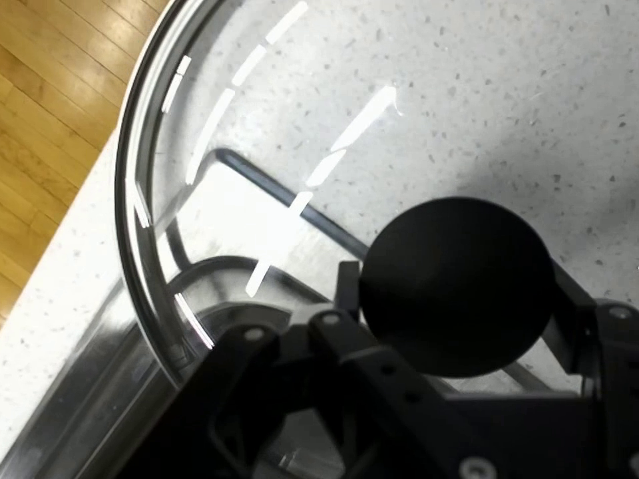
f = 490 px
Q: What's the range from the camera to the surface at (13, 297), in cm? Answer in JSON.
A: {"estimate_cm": 138.7}
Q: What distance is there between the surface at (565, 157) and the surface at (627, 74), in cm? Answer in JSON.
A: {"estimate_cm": 3.7}
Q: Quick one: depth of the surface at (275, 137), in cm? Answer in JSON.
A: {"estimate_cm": 21.5}
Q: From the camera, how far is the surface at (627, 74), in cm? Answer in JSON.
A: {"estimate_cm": 17.8}
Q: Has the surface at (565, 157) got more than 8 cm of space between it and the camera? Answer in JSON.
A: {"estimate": true}
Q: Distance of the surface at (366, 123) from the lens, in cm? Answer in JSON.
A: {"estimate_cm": 20.4}
